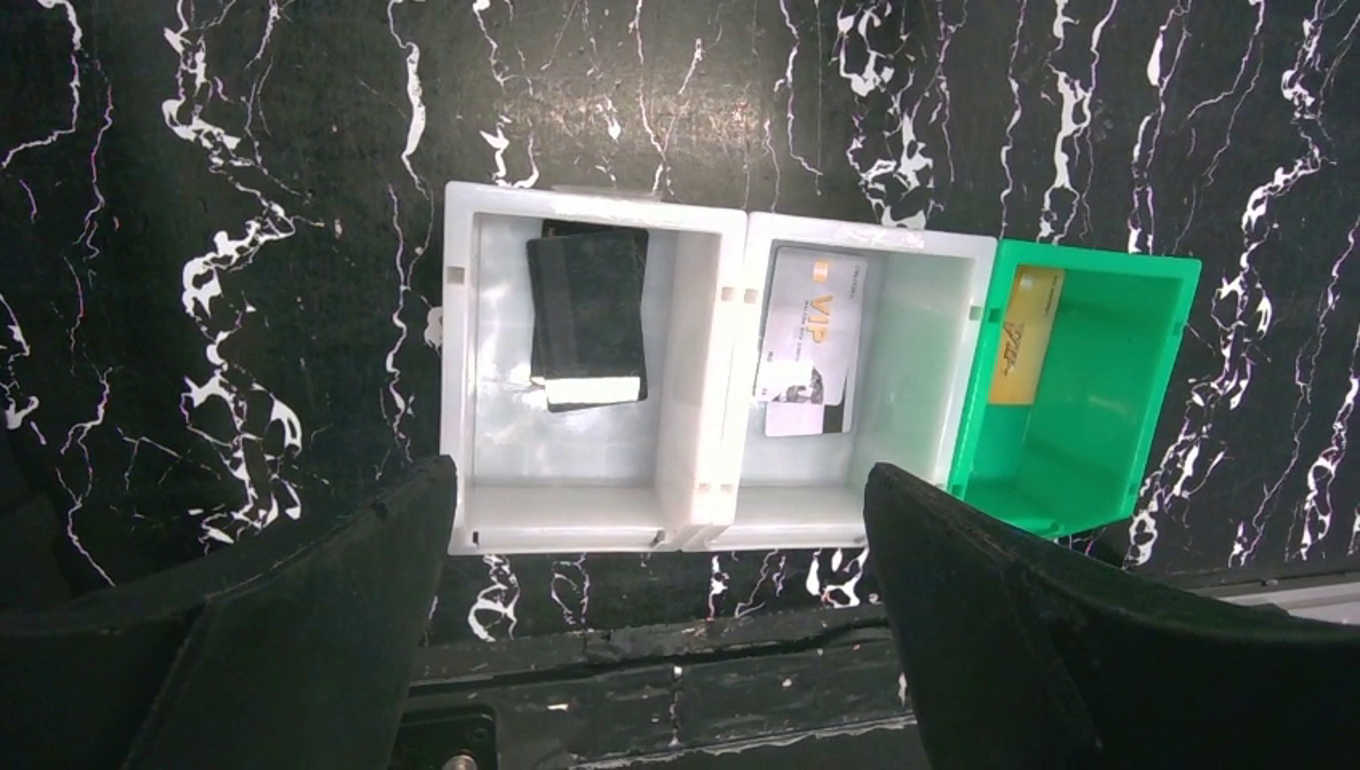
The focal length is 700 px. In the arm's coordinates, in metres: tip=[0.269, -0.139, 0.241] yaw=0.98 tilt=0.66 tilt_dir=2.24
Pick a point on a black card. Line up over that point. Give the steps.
Black card: pixel (587, 320)
Going straight down, the gripper lands at: (562, 321)
Offset right in the image ~ 0.013 m
Offset up in the image ~ 0.000 m
Image right, in the arm's axes = (cos(yaw), sin(yaw)) = (cos(0.98), sin(0.98)) = (0.557, 0.830)
Image up, in the arm's axes = (-sin(yaw), cos(yaw)) = (-0.830, 0.557)
Move = offset right * image right + offset up * image up = 0.013 * (0.557, 0.830) + 0.000 * (-0.830, 0.557) = (0.007, 0.011) m
Goal = tip + move = (0.269, -0.139) + (0.007, 0.011) = (0.276, -0.128) m
Distance to move = sqrt(0.007**2 + 0.011**2) = 0.013 m
Lined up before moving (within 0.02 m)? 0.013 < 0.02, so yes
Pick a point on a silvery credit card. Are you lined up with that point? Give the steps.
Silvery credit card: pixel (813, 339)
Going straight down, the gripper lands at: (562, 321)
Offset right in the image ~ 0.140 m
Offset up in the image ~ -0.015 m
Image right, in the arm's axes = (cos(yaw), sin(yaw)) = (cos(0.98), sin(0.98)) = (0.557, 0.830)
Image up, in the arm's axes = (-sin(yaw), cos(yaw)) = (-0.830, 0.557)
Move = offset right * image right + offset up * image up = 0.140 * (0.557, 0.830) + (-0.015) * (-0.830, 0.557) = (0.090, 0.108) m
Goal = tip + move = (0.269, -0.139) + (0.090, 0.108) = (0.359, -0.031) m
Distance to move = sqrt(0.090**2 + 0.108**2) = 0.141 m
Lined up (within 0.02 m)? 0.141 >= 0.02, so no
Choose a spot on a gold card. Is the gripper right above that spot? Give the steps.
Gold card: pixel (1027, 336)
Going straight down, the gripper lands at: (562, 321)
Offset right in the image ~ 0.279 m
Offset up in the image ~ -0.018 m
Image right, in the arm's axes = (cos(yaw), sin(yaw)) = (cos(0.98), sin(0.98)) = (0.557, 0.830)
Image up, in the arm's axes = (-sin(yaw), cos(yaw)) = (-0.830, 0.557)
Move = offset right * image right + offset up * image up = 0.279 * (0.557, 0.830) + (-0.018) * (-0.830, 0.557) = (0.170, 0.222) m
Goal = tip + move = (0.269, -0.139) + (0.170, 0.222) = (0.439, 0.083) m
Distance to move = sqrt(0.170**2 + 0.222**2) = 0.280 m
Lined up (within 0.02 m)? 0.280 >= 0.02, so no
